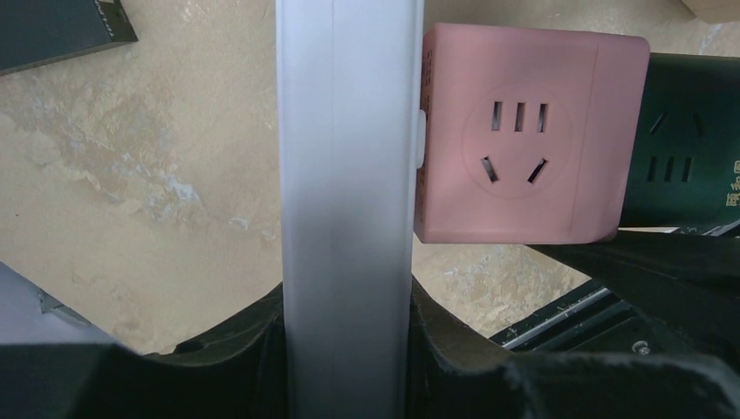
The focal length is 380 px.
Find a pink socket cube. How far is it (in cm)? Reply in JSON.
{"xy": [532, 91], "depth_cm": 9.6}
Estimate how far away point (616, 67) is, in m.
0.097
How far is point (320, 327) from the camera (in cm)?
8.6
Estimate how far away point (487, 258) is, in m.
0.290
